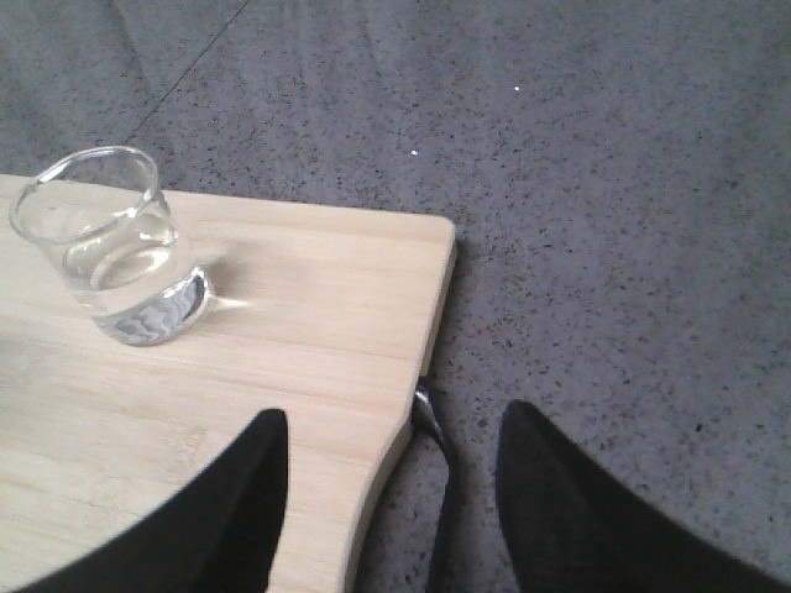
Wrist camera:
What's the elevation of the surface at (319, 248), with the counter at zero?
0.017 m
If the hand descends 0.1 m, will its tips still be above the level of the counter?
no
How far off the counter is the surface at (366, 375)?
0.017 m
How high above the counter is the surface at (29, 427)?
0.015 m
